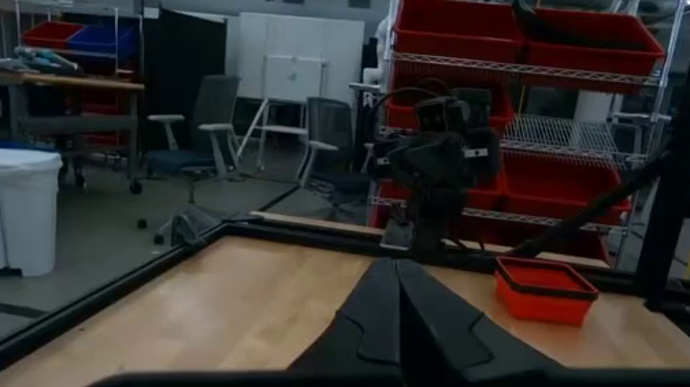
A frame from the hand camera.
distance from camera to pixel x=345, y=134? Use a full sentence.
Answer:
Seen from the camera, pixel x=345, y=134 lies at a depth of 349.5 centimeters.
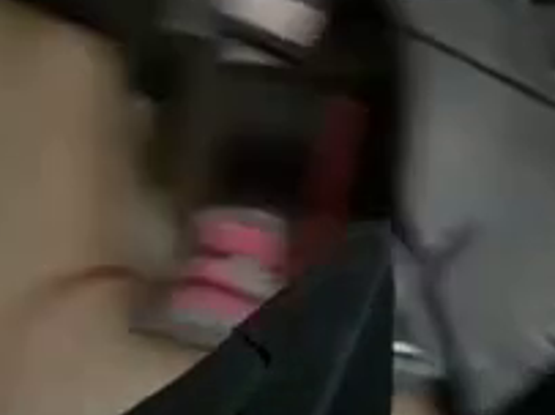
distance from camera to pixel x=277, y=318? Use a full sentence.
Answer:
Seen from the camera, pixel x=277, y=318 lies at a depth of 7.8 centimeters.
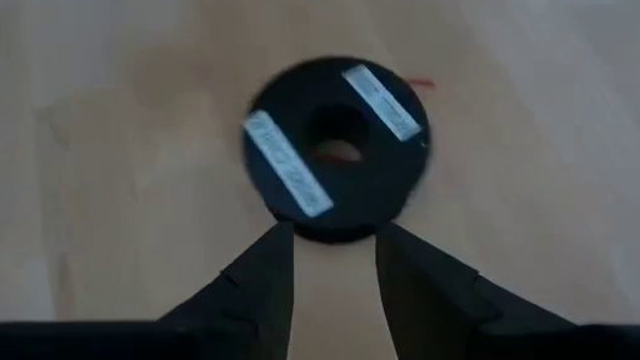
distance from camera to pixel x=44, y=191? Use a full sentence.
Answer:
Seen from the camera, pixel x=44, y=191 lies at a depth of 17.3 centimeters.
